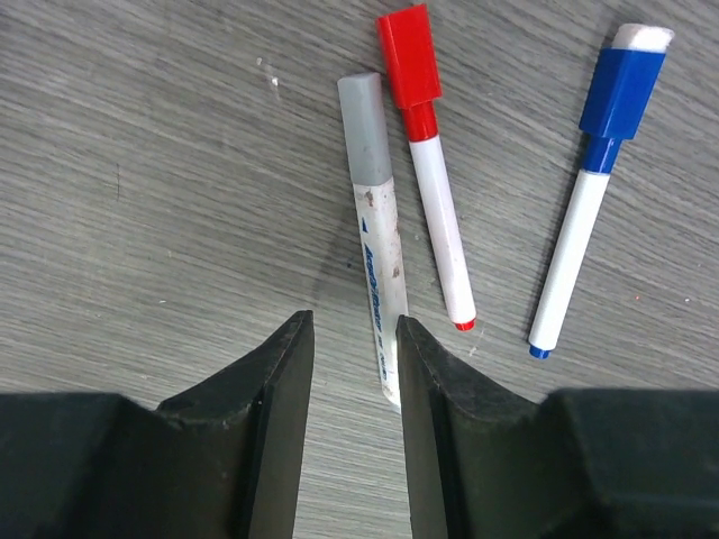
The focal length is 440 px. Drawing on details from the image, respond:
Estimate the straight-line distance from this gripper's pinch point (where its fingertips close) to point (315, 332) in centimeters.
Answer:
2.0

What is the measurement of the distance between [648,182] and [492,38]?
0.243ft

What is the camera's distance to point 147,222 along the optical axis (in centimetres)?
13.9

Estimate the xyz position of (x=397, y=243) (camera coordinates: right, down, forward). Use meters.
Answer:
(0.012, -0.009, 0.144)

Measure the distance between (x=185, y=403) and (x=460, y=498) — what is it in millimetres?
46

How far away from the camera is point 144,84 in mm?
121

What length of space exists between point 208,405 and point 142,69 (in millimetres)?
98

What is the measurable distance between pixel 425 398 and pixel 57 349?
14.0 centimetres

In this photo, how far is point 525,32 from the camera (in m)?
0.124

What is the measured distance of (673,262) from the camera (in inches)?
6.41

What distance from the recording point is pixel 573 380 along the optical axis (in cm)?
18.5

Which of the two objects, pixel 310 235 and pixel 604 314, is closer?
pixel 310 235

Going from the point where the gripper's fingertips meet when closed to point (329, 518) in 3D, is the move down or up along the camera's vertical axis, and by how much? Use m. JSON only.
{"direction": "down", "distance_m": 0.103}

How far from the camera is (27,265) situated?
0.141 m

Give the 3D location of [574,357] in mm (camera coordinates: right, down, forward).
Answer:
(88, 35, 179)

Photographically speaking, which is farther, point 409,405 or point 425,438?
point 409,405

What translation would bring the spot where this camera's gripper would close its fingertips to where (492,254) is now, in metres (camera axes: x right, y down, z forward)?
(0.049, -0.023, 0.005)

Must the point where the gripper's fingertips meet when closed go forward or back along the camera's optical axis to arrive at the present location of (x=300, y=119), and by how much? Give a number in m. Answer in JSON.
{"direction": "back", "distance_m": 0.020}

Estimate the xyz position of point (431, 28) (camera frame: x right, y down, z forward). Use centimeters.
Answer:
(2.0, -6.8, 12.2)

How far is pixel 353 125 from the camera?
4.91 inches

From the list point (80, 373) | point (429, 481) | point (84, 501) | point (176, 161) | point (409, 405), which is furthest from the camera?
point (80, 373)

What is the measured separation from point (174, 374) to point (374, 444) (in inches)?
3.48

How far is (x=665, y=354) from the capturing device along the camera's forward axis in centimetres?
18.3

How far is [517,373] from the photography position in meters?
0.180

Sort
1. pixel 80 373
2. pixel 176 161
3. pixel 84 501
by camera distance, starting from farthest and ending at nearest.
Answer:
pixel 80 373
pixel 176 161
pixel 84 501

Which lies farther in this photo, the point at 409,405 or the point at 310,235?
the point at 310,235

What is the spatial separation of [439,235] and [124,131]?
0.099 metres
